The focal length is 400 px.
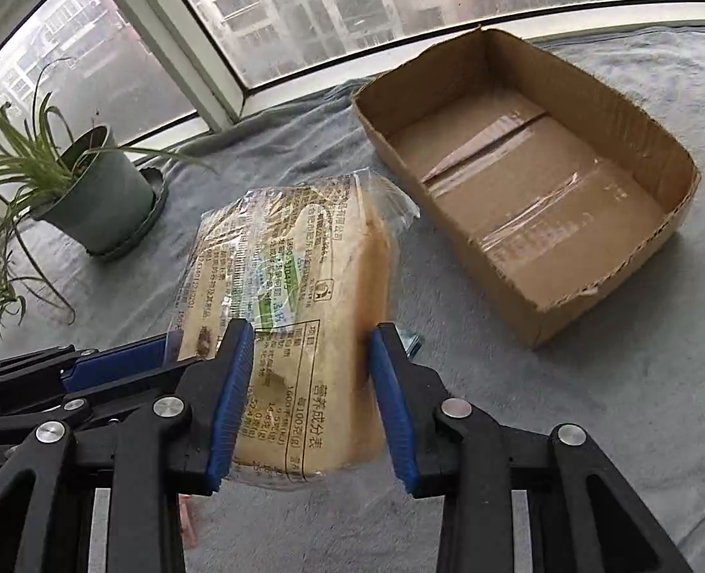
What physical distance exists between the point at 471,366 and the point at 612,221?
149 mm

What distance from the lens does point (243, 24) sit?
0.390m

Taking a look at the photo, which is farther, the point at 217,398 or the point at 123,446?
the point at 217,398

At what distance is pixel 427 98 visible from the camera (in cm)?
35.0

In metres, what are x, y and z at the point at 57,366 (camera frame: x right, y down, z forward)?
(-0.127, 0.041, 0.138)

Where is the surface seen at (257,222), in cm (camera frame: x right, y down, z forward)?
(-3.6, -2.4, 14.6)

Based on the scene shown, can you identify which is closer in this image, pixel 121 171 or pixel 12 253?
pixel 121 171

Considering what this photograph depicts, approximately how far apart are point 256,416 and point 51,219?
0.408m

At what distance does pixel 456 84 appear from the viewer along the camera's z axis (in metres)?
0.350

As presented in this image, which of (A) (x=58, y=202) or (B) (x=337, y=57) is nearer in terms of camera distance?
(A) (x=58, y=202)

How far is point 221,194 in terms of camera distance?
1.381 feet

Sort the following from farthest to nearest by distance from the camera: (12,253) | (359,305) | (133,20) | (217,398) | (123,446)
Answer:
1. (12,253)
2. (133,20)
3. (359,305)
4. (217,398)
5. (123,446)

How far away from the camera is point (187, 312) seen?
0.481 ft

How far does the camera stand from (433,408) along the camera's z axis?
85mm

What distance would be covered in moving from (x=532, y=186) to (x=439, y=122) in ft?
0.390

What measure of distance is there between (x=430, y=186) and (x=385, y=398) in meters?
0.255

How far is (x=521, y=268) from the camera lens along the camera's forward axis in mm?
260

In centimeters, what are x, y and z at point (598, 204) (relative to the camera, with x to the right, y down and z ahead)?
(18.9, -5.5, 25.7)

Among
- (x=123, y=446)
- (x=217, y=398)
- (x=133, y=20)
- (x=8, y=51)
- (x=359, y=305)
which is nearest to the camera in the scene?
(x=123, y=446)

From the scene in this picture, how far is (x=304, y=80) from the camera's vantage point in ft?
1.474

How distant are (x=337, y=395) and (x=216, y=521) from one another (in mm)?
213

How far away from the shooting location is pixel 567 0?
0.340 m

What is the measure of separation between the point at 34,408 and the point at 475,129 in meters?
0.380
